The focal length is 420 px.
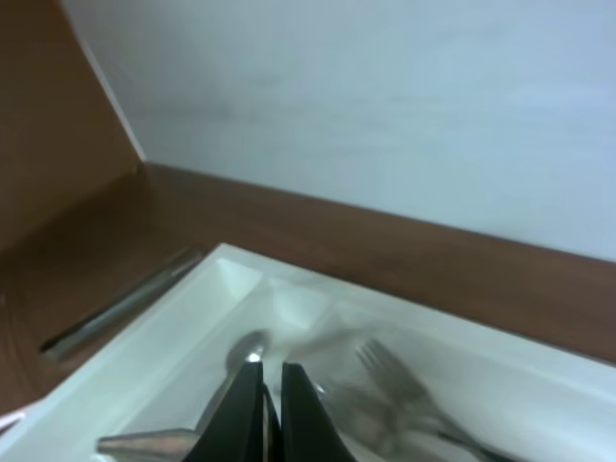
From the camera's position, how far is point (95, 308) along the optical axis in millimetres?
527

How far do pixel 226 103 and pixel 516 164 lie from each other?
1.324 feet

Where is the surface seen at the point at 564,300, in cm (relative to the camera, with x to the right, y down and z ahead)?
(20.8, 5.7, 35.9)

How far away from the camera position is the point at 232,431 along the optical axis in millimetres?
62

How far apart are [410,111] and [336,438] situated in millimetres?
399

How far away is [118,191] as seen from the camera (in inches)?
33.33

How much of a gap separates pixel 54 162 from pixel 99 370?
0.631 m

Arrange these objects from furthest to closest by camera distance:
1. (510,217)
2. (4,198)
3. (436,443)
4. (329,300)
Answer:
(4,198)
(510,217)
(329,300)
(436,443)

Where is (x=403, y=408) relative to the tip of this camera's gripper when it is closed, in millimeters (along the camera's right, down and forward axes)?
(78, 96, 218)

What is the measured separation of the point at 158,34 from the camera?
0.620 m

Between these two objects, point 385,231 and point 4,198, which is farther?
point 4,198

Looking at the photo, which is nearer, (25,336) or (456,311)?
(456,311)

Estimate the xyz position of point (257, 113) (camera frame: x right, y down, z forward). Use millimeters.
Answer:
(-72, -164, 579)

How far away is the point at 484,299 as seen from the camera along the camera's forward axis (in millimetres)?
381

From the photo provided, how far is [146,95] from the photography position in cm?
75.9

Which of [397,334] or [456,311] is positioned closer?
[397,334]

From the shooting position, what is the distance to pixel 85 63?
83.1 centimetres

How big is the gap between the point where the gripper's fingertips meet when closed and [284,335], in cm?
31.5

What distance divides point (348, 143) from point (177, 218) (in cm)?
32.4

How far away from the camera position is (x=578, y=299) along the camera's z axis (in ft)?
1.171

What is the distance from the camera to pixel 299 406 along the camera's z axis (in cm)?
7.1

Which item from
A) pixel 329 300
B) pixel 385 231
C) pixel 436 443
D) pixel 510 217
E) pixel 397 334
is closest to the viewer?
pixel 436 443

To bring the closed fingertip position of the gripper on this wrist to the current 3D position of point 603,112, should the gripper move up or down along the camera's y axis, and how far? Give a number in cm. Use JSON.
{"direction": "up", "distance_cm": 12.0}

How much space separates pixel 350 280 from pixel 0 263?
26.78 inches

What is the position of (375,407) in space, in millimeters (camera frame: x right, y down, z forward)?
(50, 133, 319)

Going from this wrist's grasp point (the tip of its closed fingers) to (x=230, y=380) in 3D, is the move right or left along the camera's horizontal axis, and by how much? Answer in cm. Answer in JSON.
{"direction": "left", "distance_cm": 6.1}

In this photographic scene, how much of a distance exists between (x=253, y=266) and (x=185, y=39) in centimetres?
36.9
